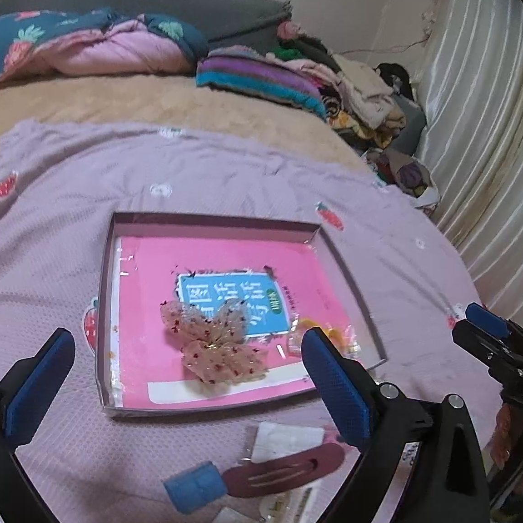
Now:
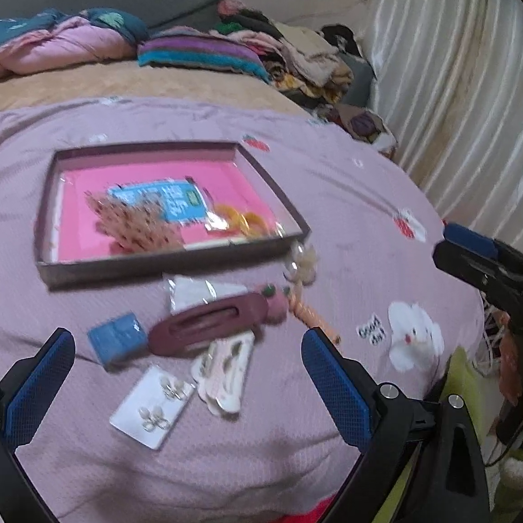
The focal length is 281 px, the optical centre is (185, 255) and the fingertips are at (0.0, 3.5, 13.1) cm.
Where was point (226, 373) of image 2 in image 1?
[295, 517]
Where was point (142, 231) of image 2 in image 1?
[225, 359]
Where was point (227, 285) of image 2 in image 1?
[307, 429]
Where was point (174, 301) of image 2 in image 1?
[254, 449]
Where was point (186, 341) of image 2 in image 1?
[263, 490]
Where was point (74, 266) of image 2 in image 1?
[149, 410]
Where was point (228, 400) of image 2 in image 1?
out of view
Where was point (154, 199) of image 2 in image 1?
[236, 308]
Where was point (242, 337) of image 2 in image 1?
[314, 484]
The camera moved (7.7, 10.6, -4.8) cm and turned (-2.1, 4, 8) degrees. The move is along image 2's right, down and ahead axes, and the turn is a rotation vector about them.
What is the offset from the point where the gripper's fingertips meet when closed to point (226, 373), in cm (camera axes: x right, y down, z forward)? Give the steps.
Same point in image 1: (295, 517)
Lens distortion: too large to triangulate
Depth ~ 20.2 cm
Right of the camera ~ 3.1 cm
Down from the camera ~ 9.1 cm
Offset = (right, down, depth) - fingertips = (3.1, 9.1, 20.2) - (0.0, 3.5, 13.1) = (3.1, 5.6, 7.1) cm
Between the fingers? no
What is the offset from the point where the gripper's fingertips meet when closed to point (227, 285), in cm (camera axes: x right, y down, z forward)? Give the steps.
Same point in image 1: (307, 429)
Lens distortion: too large to triangulate
Depth ~ 26.2 cm
Right of the camera = (x - centre x) * depth / focal length = (227 - 185) * 26.2 / 281 = 3.9 cm
Down from the camera = (y - centre y) * depth / focal length = (285 - 255) * 26.2 / 281 = 2.8 cm
Offset = (right, down, depth) - fingertips = (3.9, 2.8, 26.2) - (0.0, 3.5, 13.1) = (3.9, -0.7, 13.1) cm
Between the fingers? no
